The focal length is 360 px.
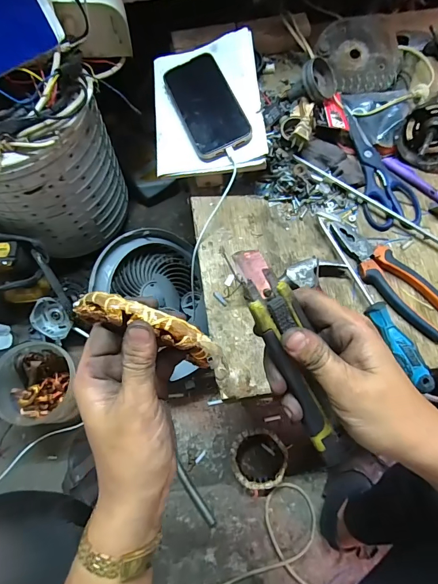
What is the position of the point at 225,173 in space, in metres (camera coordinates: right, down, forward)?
(0.010, -0.165, 0.507)

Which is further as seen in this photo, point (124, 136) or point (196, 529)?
point (124, 136)

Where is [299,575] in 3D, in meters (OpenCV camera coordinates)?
(0.141, 0.499, 0.641)

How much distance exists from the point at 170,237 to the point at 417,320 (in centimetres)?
46.0

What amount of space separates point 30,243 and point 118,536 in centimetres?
57.0

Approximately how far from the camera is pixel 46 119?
49.8cm

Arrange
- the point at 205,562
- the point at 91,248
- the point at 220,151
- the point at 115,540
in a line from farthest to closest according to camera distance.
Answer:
the point at 91,248 → the point at 205,562 → the point at 220,151 → the point at 115,540

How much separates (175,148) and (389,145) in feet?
1.007

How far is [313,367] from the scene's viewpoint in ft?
0.726

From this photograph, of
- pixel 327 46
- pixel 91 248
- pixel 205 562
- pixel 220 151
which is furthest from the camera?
pixel 91 248

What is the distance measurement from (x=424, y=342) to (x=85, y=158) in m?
0.582

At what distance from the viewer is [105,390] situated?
0.224 metres

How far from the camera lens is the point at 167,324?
0.738ft

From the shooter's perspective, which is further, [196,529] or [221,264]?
[196,529]

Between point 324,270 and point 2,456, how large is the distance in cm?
71.4

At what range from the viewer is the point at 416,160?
1.710 feet

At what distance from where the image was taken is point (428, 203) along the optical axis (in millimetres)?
507

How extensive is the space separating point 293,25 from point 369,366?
1.946ft

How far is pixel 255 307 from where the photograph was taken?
0.221 meters

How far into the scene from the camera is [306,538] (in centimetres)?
66.0

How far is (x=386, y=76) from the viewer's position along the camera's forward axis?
565 mm

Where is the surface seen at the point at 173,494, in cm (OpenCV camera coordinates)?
(-8.6, 38.4, 69.1)

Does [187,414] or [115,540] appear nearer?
[115,540]
